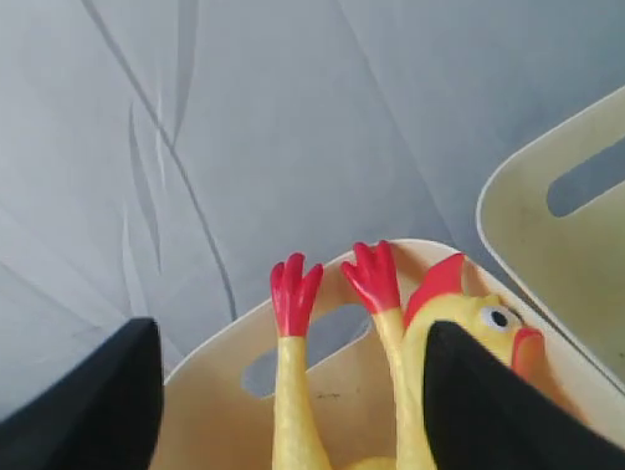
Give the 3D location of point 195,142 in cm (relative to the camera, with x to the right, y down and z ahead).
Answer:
(-7.6, -6.0, 39.0)

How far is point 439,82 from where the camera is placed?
1.359 ft

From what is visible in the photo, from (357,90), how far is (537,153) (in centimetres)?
13.1

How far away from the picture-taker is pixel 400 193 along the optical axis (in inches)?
18.42

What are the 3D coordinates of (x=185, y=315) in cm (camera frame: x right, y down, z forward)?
(-10.0, 6.3, 48.2)

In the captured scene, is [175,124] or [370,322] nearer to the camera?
[370,322]

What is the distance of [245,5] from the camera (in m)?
0.35

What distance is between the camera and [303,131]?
0.41 m

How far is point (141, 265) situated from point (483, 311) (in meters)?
0.27

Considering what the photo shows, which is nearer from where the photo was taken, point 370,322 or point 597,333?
point 370,322

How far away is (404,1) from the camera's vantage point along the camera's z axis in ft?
1.22

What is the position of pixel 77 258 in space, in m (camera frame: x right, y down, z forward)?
(-0.164, 0.016, 0.424)

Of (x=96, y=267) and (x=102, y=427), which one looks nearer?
(x=102, y=427)

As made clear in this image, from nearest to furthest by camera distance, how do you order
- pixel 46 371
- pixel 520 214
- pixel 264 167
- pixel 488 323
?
pixel 488 323, pixel 520 214, pixel 264 167, pixel 46 371

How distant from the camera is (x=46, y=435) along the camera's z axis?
0.250 feet

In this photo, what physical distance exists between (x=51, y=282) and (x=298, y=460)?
0.801ft

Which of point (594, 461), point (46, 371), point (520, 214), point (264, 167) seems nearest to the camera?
point (594, 461)

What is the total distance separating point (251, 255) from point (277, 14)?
18.3cm

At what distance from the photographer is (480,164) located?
475 mm

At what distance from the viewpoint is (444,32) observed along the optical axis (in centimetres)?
39.2

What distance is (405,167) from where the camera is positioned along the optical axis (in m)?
0.45

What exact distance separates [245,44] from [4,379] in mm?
333

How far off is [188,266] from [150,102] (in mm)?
135
